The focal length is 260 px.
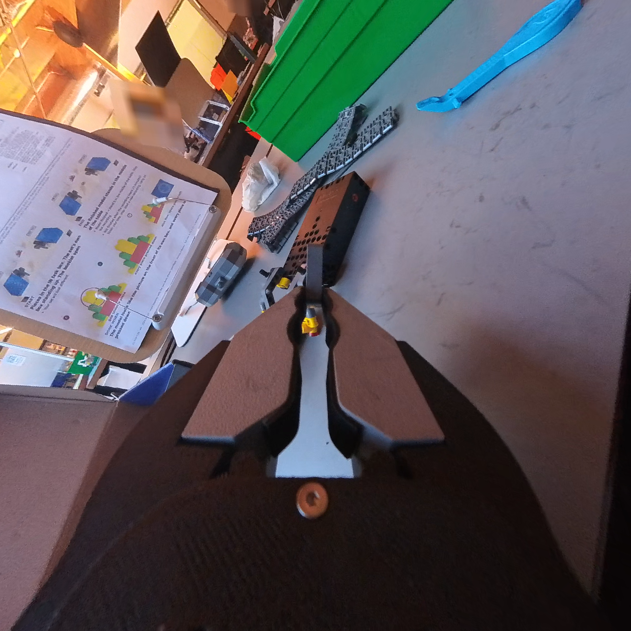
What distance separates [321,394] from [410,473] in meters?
0.136

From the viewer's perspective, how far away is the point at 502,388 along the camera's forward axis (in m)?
0.115

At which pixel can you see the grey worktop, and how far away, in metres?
(495, 273), 0.137 metres

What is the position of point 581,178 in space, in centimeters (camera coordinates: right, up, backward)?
(12.6, 6.5, -12.5)

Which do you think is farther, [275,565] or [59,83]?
[59,83]

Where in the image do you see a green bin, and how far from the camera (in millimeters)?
[327,68], 331 millimeters

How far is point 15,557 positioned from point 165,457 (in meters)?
0.492

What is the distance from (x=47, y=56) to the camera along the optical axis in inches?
176.70

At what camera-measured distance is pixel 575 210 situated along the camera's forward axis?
12.2cm

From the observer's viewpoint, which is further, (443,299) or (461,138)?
(461,138)

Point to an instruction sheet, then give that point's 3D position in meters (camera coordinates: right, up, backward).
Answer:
[102, 222], at (-0.320, 0.141, -0.398)

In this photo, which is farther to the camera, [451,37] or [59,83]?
[59,83]

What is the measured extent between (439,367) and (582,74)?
0.590 ft

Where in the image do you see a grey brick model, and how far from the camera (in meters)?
[222,274], 0.393 meters

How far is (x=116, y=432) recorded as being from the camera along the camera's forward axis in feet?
1.334

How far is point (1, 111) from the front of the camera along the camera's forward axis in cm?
43.4

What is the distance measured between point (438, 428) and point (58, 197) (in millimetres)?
564

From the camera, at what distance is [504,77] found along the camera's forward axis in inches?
7.32

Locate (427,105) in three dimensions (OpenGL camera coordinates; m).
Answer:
(0.089, 0.167, -0.210)

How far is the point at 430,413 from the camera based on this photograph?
7.0cm

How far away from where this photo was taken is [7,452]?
1.187 ft

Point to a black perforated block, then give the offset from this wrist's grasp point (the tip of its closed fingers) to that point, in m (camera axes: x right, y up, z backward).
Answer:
(336, 218), offset (0.018, 0.069, -0.078)
